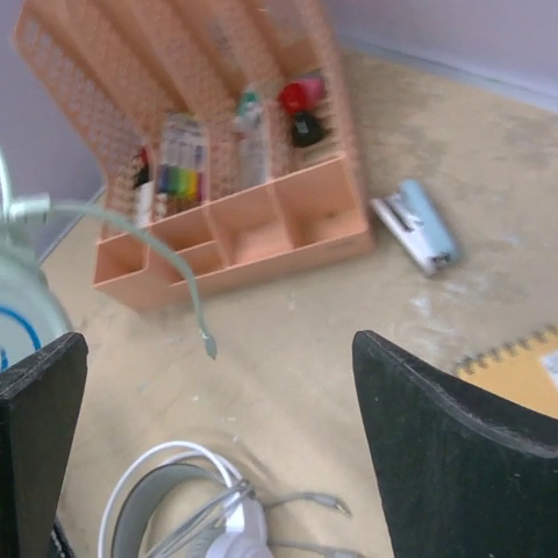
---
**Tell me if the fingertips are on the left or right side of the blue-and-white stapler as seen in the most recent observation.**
left

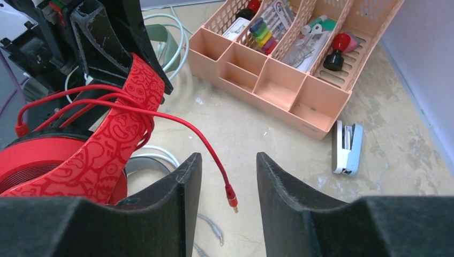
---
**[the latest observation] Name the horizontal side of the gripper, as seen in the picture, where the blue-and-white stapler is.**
right

